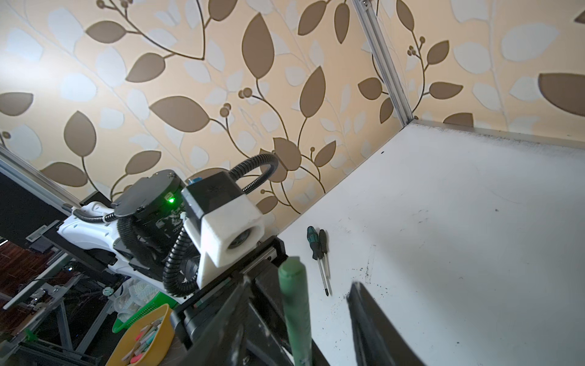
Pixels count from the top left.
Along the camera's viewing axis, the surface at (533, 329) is 25.9 centimeters out.
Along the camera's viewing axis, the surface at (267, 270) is 16.8 centimeters out.
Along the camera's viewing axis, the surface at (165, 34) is 53.9 centimeters out.
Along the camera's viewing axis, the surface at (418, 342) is 31.5 centimeters out.
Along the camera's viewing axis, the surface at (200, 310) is 14.8 centimeters out.
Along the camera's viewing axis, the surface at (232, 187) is 13.4 centimeters out.
